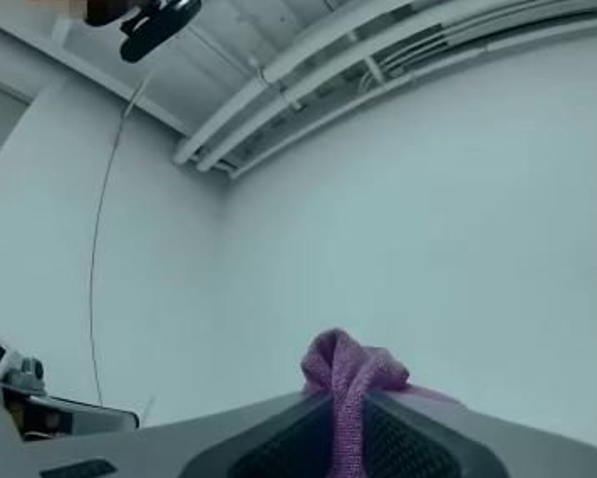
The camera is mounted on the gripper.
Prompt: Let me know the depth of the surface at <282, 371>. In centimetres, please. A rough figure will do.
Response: Around 118 cm.

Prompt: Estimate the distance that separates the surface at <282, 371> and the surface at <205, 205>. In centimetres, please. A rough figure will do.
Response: Straight line: 133 cm.

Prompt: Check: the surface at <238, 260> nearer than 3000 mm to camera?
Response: yes

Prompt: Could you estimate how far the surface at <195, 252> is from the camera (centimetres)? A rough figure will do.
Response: Maybe 175 cm.

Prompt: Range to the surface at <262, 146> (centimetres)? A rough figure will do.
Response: 201 cm.

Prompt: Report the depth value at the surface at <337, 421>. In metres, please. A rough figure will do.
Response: I'd say 0.09 m.

